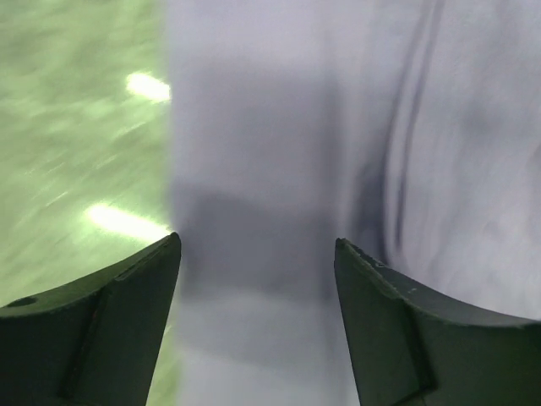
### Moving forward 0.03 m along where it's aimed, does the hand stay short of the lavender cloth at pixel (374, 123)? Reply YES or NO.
YES

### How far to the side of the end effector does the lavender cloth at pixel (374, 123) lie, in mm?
right: 58

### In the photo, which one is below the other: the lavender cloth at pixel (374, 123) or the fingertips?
the fingertips

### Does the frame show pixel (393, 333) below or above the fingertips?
below

